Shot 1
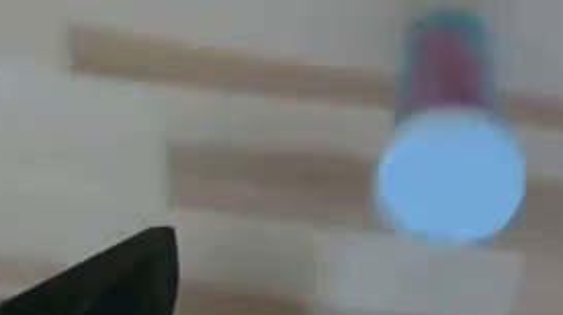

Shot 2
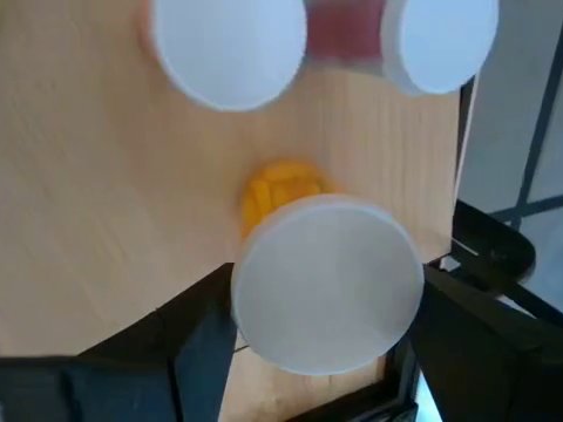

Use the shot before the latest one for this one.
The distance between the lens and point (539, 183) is 182 mm.
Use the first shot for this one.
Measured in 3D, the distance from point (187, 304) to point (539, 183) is 126 mm.
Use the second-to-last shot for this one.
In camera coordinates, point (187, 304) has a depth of 236 mm.
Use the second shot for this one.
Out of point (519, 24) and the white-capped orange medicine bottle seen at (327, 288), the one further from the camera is point (519, 24).
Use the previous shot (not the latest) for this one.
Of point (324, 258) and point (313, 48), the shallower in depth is point (313, 48).
